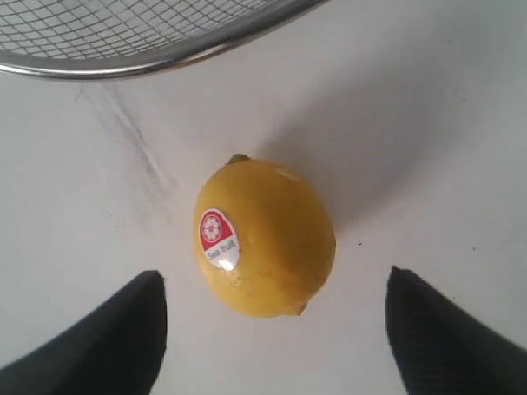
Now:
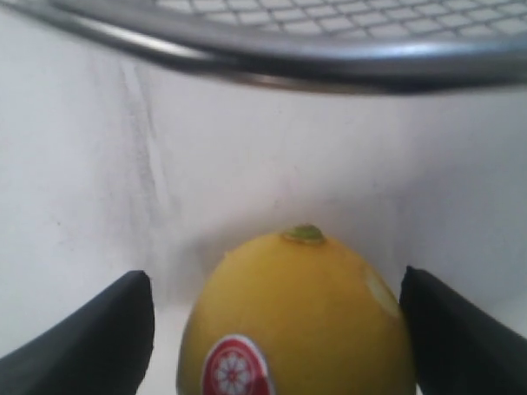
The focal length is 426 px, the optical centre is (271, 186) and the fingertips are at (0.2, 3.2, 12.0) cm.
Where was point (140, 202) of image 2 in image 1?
[151, 186]
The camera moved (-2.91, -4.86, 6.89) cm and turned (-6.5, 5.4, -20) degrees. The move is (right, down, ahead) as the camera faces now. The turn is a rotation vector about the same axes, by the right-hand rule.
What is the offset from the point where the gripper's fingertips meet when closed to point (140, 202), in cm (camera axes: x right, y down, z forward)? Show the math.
Match in image 1: (151, 186)
Lens distortion: small
Corrected for the turn = (151, 186) rotated by (6.5, -5.4, 20) degrees = (122, 87)
Parallax in y = 87 - 202 = -115 px
Pixels from centre = 87 - 186 = -99 px
Depth = (focal length · move down - pixels from centre · move ahead) / parallax = (426 · (-4.86) - (-99) · 6.89) / (-115) = (-2070.36 - (-682.11)) / (-115) = -1388.25 / (-115) = 12.1 cm
Right of the camera = (x - centre x) · depth / focal length = (140 - 271) · 12.1 / 426 = -3.7 cm
Down from the camera = (y - centre y) · depth / focal length = (202 - 186) · 12.1 / 426 = 0.5 cm
Offset = (right, down, depth) - fingertips = (-3.7, 0.5, 12.1) - (0.2, 3.2, 12.0) = (-3.9, -2.7, 0.1) cm
Is that point where the fingertips would close? no
